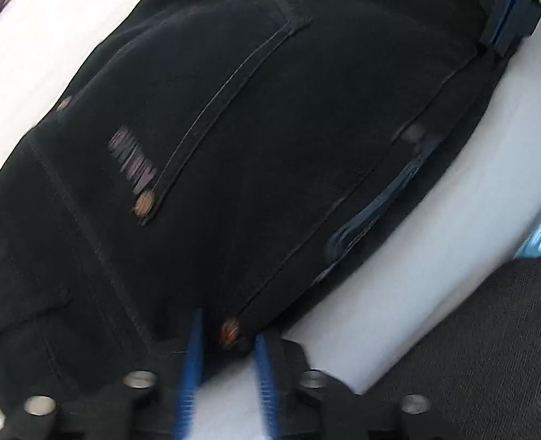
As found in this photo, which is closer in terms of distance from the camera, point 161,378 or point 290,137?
point 161,378

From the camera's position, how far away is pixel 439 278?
4.51 inches

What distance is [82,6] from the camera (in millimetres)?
306

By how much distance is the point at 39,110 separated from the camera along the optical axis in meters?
0.245

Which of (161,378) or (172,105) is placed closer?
(161,378)

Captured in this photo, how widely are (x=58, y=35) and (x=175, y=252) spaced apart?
0.360 m

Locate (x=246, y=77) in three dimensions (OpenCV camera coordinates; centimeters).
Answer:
(-0.9, -6.1, 13.4)

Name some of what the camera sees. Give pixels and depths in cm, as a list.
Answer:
- white mattress (424,293): 11.4 cm

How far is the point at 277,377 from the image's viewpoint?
8.1cm

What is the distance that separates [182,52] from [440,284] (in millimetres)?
160

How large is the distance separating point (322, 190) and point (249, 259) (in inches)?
1.39

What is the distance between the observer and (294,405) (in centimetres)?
7.1

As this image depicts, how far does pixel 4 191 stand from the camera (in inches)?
6.82

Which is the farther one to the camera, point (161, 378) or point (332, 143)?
point (332, 143)

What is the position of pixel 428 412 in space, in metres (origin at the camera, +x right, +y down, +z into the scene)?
(0.040, 0.045, 0.065)

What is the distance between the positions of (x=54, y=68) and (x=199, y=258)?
291 millimetres

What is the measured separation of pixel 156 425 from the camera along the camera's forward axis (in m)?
0.062

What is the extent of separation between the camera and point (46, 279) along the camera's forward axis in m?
0.150
